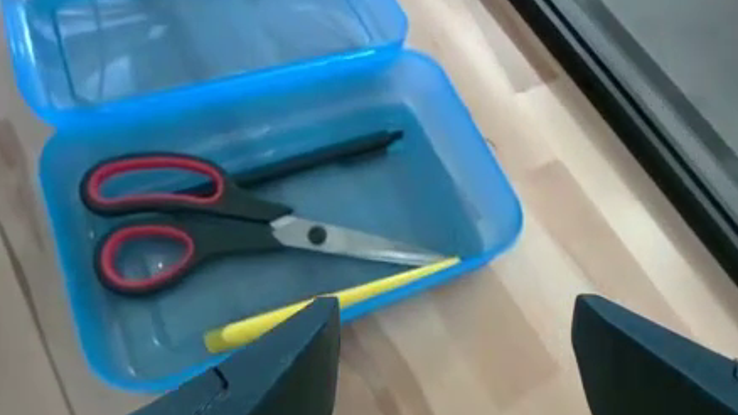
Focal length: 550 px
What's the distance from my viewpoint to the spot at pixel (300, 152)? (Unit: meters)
0.323m.
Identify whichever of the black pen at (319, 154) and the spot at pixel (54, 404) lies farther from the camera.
The black pen at (319, 154).
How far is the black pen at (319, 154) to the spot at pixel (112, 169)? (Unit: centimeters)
10.6cm.
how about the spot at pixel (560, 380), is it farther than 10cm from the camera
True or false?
True.
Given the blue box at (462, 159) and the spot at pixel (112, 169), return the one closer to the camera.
The spot at pixel (112, 169).
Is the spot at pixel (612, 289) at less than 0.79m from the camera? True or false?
True.
